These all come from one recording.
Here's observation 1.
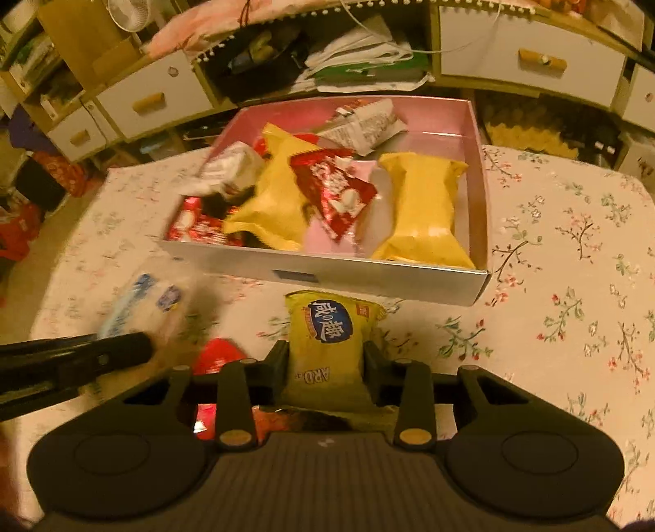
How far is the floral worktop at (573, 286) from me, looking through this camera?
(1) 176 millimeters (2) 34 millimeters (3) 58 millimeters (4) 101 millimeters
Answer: 1
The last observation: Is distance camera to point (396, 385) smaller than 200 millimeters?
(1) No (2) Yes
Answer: 2
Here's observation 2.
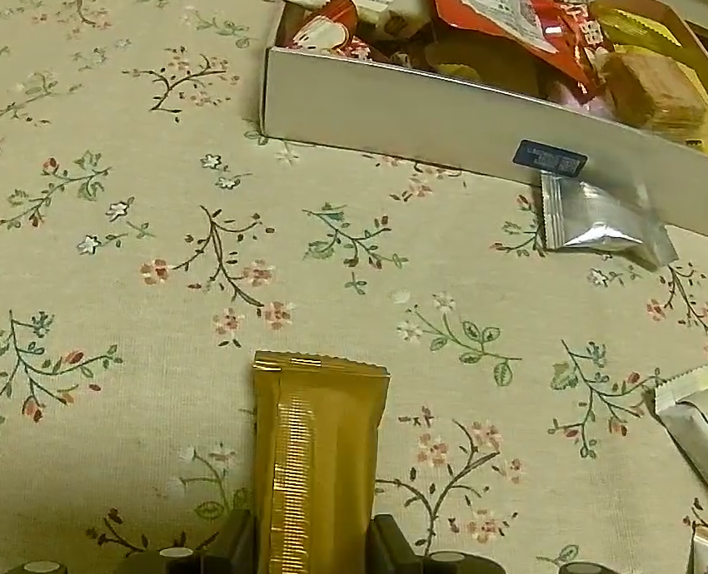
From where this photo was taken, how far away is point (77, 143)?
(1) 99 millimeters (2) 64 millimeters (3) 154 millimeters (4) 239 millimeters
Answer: 4
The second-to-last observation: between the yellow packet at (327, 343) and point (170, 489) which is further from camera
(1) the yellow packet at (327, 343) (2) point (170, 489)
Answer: 1
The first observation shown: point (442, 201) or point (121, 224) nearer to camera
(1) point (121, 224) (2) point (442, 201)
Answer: 2
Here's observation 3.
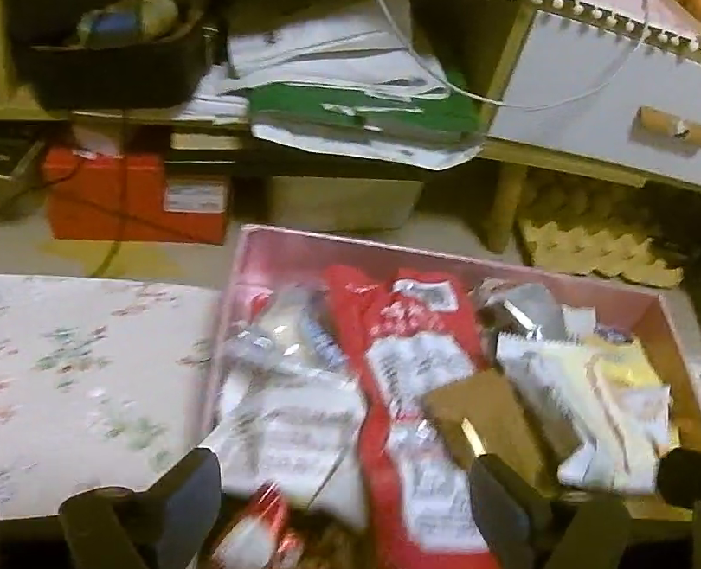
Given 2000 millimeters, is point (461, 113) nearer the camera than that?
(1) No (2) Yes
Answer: 2
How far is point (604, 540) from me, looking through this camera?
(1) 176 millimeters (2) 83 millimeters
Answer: 2
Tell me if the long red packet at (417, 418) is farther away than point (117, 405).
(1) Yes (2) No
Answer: 2
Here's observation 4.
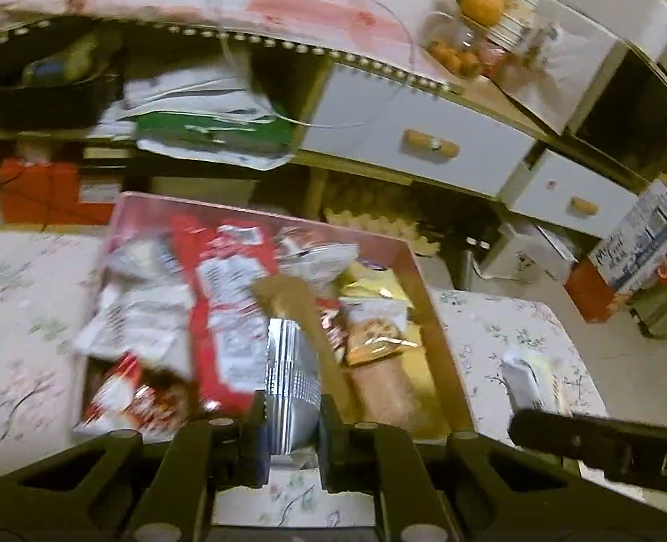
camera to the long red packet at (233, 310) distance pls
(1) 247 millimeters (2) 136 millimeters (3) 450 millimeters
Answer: 1
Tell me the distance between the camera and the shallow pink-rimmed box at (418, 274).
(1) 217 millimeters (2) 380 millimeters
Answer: 2
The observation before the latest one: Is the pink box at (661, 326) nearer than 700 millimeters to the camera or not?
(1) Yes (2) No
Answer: 1
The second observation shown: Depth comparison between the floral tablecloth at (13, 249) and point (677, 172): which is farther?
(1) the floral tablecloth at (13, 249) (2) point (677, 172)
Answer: 2
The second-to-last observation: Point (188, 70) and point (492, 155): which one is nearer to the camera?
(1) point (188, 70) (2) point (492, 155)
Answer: 1
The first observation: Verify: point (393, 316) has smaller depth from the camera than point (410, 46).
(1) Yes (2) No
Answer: 1
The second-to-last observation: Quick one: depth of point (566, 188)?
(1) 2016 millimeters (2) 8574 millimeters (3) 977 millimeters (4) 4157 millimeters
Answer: 3
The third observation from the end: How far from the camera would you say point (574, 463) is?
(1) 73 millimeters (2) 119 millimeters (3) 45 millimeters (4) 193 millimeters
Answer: 4
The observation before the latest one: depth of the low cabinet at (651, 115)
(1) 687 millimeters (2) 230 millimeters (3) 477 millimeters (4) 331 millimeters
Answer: 1
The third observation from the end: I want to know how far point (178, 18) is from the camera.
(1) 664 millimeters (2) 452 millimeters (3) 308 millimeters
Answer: 3
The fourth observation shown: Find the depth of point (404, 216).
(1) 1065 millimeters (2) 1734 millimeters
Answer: 1
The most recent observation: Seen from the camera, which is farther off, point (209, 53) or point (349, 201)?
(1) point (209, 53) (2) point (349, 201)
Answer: 2
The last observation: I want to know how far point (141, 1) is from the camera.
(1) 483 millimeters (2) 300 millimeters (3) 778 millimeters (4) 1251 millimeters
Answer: 1
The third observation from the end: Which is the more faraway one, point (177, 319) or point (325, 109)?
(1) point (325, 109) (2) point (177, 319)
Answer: 1
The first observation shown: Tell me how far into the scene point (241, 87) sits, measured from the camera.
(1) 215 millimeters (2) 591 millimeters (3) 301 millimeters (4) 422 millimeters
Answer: 2
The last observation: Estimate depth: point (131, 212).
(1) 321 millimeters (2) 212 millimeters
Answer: 1
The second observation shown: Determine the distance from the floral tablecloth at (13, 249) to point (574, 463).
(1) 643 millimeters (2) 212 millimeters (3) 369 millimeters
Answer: 2
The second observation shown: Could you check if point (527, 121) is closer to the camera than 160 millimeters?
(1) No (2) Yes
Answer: 1
